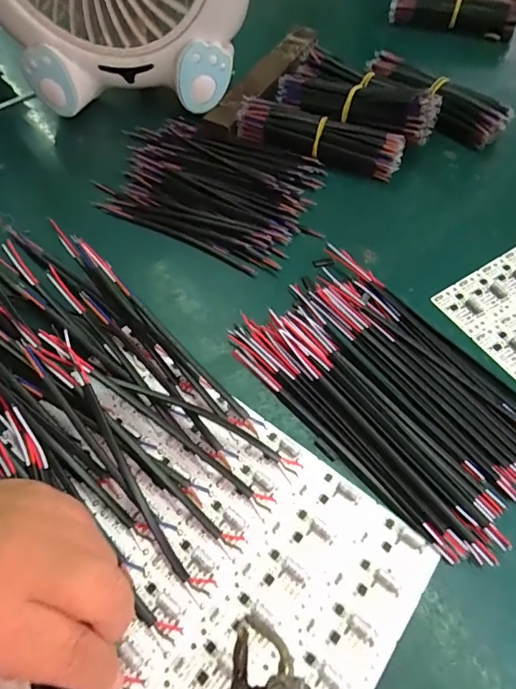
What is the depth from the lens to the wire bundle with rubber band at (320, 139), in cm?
39.2
